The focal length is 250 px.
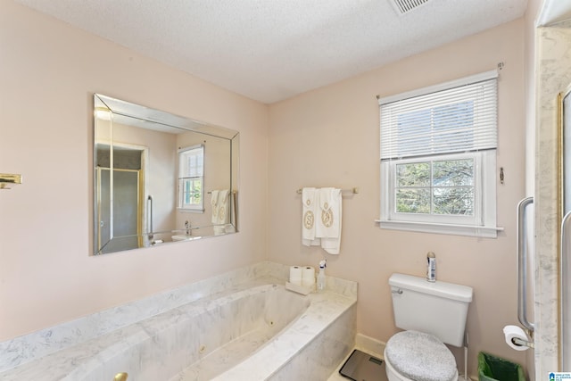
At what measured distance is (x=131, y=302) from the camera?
1670 mm

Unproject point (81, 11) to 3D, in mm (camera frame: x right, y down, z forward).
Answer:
(-1098, -966, 1336)

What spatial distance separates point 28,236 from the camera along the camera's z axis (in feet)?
4.29

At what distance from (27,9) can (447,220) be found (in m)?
2.74

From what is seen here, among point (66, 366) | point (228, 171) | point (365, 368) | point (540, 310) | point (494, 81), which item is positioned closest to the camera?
point (540, 310)

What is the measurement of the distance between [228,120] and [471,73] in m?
1.88

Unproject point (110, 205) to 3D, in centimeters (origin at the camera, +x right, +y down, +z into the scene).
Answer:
(-113, 10, 160)

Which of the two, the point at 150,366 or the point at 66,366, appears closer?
the point at 66,366

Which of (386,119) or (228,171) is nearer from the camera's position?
(386,119)

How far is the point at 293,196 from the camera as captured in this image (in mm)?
2484

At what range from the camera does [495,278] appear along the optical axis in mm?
1521

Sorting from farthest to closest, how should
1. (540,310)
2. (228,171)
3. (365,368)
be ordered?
(228,171) > (365,368) > (540,310)

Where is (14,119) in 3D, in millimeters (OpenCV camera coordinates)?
(-1384, -365, 1268)

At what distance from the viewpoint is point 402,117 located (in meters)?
1.85

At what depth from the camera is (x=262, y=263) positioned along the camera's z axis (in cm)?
263

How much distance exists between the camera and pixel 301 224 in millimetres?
2422

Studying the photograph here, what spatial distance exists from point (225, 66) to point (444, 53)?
1566 millimetres

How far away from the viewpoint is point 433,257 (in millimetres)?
1690

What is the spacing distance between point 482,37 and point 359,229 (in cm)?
151

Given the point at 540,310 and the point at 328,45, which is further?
the point at 328,45

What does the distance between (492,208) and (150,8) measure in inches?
89.8

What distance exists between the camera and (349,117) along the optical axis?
2.11 metres

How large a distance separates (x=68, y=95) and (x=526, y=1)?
2563 millimetres
